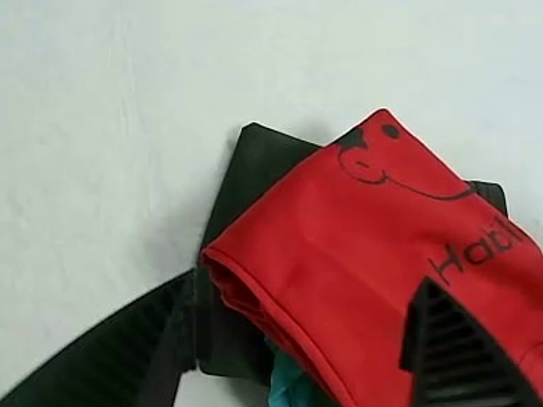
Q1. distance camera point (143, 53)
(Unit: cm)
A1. Approximately 38.7 cm.

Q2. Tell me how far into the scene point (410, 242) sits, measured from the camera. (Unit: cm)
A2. Approximately 31.3 cm.

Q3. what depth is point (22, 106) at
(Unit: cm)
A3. Approximately 36.1 cm.

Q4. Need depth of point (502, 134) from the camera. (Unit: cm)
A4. Approximately 42.2 cm.

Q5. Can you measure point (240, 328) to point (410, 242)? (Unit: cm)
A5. Approximately 9.6 cm.

